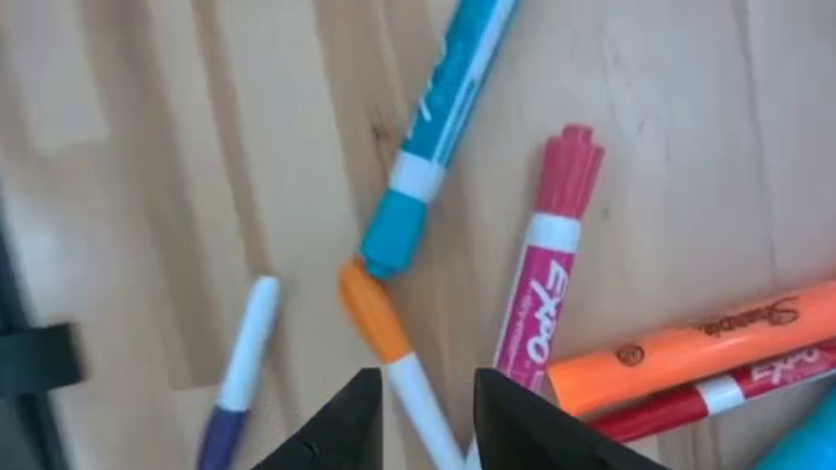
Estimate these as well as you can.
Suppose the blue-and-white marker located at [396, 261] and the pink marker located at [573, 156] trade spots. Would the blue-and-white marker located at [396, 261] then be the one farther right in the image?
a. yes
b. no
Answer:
a. yes
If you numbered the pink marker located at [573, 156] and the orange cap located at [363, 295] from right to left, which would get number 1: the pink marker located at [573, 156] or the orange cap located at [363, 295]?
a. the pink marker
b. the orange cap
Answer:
a. the pink marker
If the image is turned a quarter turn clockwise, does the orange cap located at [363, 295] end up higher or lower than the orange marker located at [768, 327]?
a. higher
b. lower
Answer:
a. higher
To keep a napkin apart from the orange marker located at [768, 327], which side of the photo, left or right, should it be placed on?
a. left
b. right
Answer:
a. left
